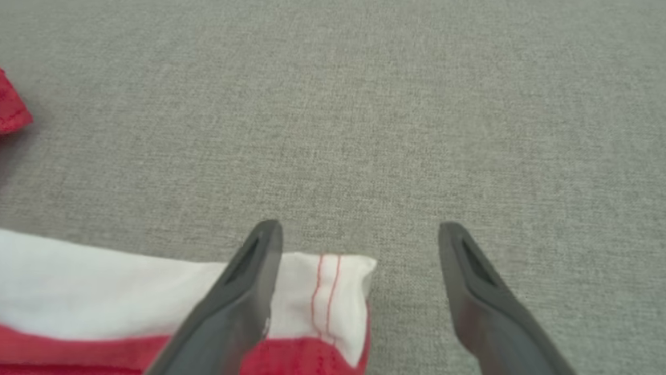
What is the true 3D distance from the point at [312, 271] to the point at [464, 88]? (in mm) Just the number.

136

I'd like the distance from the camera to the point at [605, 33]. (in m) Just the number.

0.23

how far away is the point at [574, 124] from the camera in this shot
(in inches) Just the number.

7

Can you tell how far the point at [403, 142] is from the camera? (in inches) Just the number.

7

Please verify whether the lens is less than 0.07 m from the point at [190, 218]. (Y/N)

N.

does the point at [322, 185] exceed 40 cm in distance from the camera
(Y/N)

N.

